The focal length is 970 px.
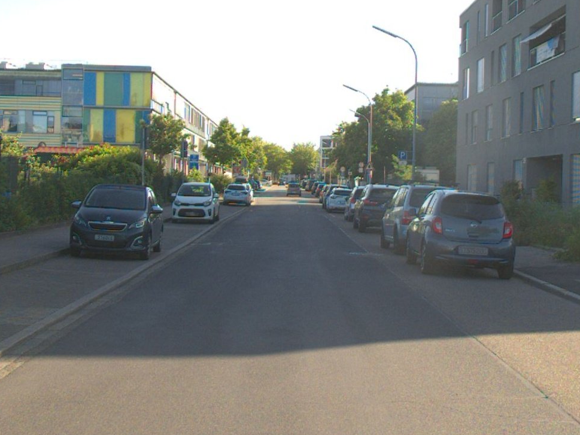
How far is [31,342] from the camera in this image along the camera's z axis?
9520 mm

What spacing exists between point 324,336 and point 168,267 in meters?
8.80

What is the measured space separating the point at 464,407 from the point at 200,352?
299 cm

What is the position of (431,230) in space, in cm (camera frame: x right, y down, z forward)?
(255, 22, 1743)

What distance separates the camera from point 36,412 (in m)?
6.59

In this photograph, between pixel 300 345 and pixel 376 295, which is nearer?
pixel 300 345

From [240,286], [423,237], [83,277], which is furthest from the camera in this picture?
[423,237]

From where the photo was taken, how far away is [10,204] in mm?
23445

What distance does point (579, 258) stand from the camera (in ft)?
65.5

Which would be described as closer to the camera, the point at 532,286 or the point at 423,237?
the point at 532,286

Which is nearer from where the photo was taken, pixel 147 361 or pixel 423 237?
pixel 147 361

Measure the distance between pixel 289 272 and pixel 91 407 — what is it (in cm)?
1016

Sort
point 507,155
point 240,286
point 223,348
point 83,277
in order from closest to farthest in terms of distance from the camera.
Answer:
point 223,348 < point 240,286 < point 83,277 < point 507,155

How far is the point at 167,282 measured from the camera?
15478 mm

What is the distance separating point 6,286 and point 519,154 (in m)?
49.2

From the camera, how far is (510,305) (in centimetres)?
1336

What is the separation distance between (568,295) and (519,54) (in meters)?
48.0

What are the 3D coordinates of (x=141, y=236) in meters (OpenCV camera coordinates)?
(-2.99, 0.37, 19.57)

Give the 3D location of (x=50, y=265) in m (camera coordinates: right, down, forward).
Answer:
(-4.23, 0.81, 17.22)

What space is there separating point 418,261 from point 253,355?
39.8 feet

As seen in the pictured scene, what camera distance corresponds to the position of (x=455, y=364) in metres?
8.50

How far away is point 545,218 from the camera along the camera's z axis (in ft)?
85.2

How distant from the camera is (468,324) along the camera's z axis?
1107 centimetres
